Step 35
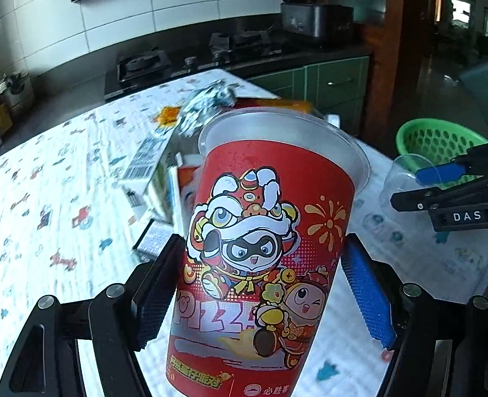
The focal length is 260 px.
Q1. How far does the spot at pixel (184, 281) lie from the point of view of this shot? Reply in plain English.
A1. The depth at the spot at pixel (184, 281) is 9.4 cm.

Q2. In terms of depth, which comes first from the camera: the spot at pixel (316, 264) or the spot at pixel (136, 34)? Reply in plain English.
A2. Of the spot at pixel (316, 264) and the spot at pixel (136, 34), the camera is closer to the spot at pixel (316, 264).

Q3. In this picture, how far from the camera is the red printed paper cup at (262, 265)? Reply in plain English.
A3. From where the picture was taken, the red printed paper cup at (262, 265) is about 8.4 cm away.

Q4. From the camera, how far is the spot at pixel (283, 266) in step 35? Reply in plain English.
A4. The spot at pixel (283, 266) in step 35 appears at a camera distance of 8.5 cm.

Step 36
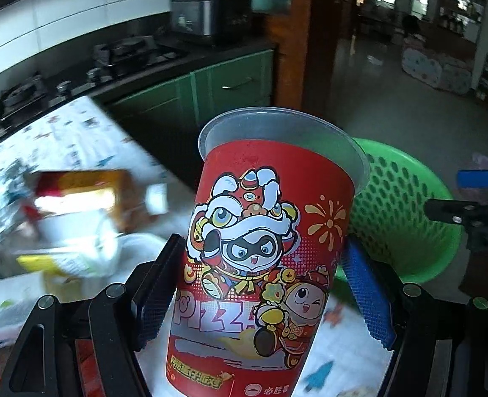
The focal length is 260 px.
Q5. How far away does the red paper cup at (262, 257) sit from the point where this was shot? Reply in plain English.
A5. As far as I can tell, the red paper cup at (262, 257) is 8.5 cm from the camera.

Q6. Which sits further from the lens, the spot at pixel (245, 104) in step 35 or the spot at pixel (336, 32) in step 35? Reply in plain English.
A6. Measured from the camera, the farther of the spot at pixel (336, 32) in step 35 and the spot at pixel (245, 104) in step 35 is the spot at pixel (336, 32) in step 35.

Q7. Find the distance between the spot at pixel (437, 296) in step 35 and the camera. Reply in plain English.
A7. Measured from the camera, the spot at pixel (437, 296) in step 35 is 18.2 cm away.

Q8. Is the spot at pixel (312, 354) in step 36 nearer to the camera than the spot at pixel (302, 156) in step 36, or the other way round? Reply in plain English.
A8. Looking at the spot at pixel (302, 156) in step 36 and the spot at pixel (312, 354) in step 36, what sits nearer the lens is the spot at pixel (302, 156) in step 36.

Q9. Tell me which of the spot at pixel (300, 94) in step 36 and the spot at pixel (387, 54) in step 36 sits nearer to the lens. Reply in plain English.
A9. Looking at the spot at pixel (300, 94) in step 36 and the spot at pixel (387, 54) in step 36, what sits nearer the lens is the spot at pixel (300, 94) in step 36.

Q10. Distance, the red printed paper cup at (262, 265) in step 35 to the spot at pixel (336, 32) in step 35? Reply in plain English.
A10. A straight line from the red printed paper cup at (262, 265) in step 35 to the spot at pixel (336, 32) in step 35 would be 111.3 cm long.

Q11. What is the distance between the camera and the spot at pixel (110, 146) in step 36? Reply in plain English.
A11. Relative to the camera, the spot at pixel (110, 146) in step 36 sits at a depth of 37.8 cm.

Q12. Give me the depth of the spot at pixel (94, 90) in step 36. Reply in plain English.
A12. The spot at pixel (94, 90) in step 36 has a depth from the camera of 60.5 cm.

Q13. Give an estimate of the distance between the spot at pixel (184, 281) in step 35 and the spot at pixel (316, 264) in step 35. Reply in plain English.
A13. Measured point to point, the spot at pixel (184, 281) in step 35 and the spot at pixel (316, 264) in step 35 are 4.9 cm apart.

